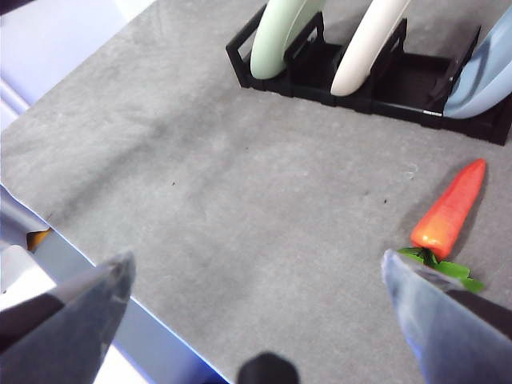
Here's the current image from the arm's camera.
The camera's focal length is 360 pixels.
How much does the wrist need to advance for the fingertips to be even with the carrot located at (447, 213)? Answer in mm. 214 millimetres.
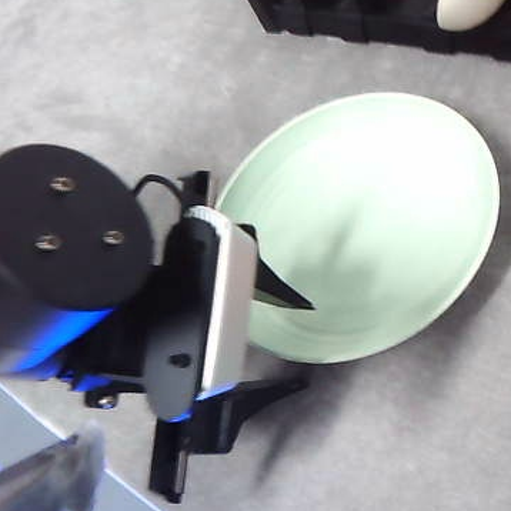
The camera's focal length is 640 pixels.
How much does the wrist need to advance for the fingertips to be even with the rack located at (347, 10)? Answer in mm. 430 millimetres.
